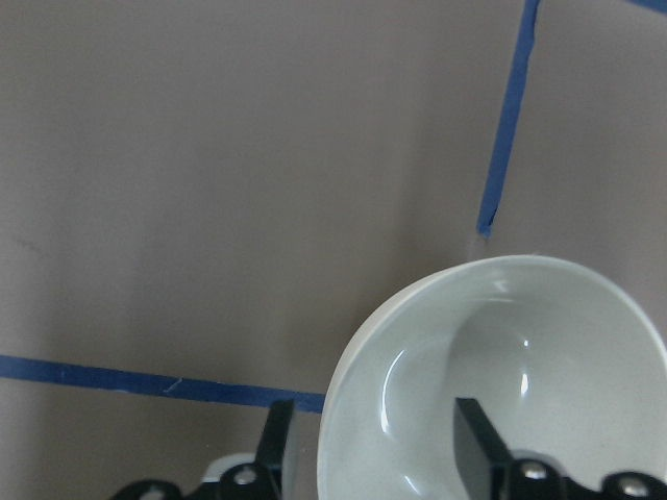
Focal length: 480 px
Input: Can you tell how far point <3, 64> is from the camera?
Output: I'd say 20.5 cm.
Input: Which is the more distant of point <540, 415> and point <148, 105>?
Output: Point <540, 415> sits farther back.
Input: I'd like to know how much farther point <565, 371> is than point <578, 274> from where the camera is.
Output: It's 4.6 cm farther away.
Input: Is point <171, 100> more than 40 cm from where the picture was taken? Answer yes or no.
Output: No
